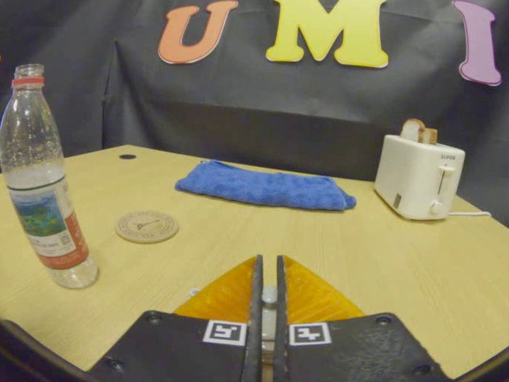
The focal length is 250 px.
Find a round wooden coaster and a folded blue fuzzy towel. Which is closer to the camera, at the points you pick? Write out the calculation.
Round wooden coaster: pixel (146, 226), depth ≈ 29.3 cm
Folded blue fuzzy towel: pixel (264, 187), depth ≈ 47.2 cm
Comparison: 29.3 < 47.2
Closer to the camera: round wooden coaster
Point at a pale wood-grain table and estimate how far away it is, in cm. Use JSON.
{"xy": [393, 267], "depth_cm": 26.4}
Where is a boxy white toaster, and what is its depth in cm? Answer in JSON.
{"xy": [419, 176], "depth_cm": 40.7}
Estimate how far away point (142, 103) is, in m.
0.971
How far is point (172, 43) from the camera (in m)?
0.874
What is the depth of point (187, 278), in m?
0.214
